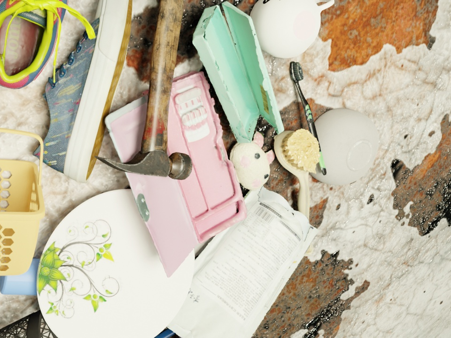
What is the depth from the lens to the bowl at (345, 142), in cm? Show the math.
Opposite edges: (344, 108), (344, 184)
Actual size across the line of sight ≈ 12.8 cm
Size in pixels = 184 − 108 = 76 px
Focal length ≈ 430 px
Distance from the camera = focal length × actual size ÷ size in pixels = 430 × 12.8 ÷ 76 = 72.4 cm
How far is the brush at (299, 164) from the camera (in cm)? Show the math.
Opposite edges: (275, 136), (309, 217)
Actual size across the line of sight ≈ 14.9 cm
Size in pixels = √((309 − 275)² + (217 − 136)²) = 88 px
Distance from the camera = focal length × actual size ÷ size in pixels = 430 × 14.9 ÷ 88 = 72.8 cm
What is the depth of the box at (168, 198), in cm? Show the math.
Opposite edges: (144, 94), (202, 242)
Actual size across the line of sight ≈ 21.5 cm
Size in pixels = √((202 − 144)² + (242 − 94)²) = 159 px
Distance from the camera = focal length × actual size ÷ size in pixels = 430 × 21.5 ÷ 159 = 58.1 cm
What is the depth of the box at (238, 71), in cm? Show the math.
Opposite edges: (210, 7), (251, 140)
Actual size across the line of sight ≈ 18.2 cm
Size in pixels = √((251 − 210)² + (140 − 7)²) = 139 px
Distance from the camera = focal length × actual size ÷ size in pixels = 430 × 18.2 ÷ 139 = 56.3 cm
